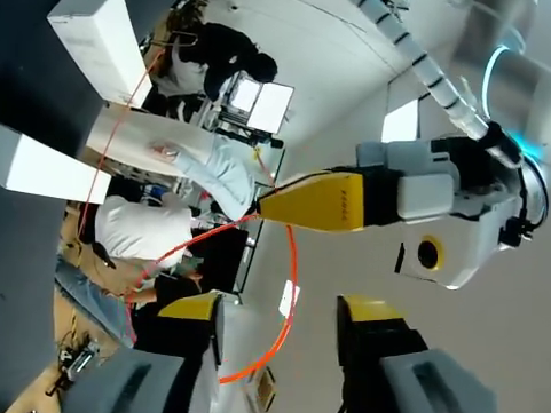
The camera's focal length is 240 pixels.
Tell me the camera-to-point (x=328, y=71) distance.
10 ft
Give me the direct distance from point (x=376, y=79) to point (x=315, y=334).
11 ft
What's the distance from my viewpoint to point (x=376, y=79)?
9 ft
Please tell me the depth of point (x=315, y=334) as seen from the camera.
9 ft
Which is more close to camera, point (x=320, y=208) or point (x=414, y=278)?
point (x=320, y=208)
